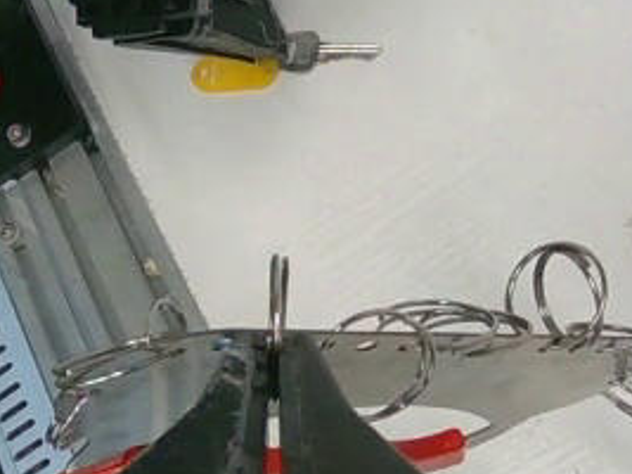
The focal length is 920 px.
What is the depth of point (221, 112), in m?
0.482
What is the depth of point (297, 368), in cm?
12.3
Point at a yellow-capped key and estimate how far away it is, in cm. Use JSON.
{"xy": [216, 77], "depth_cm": 48.7}
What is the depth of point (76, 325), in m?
0.469
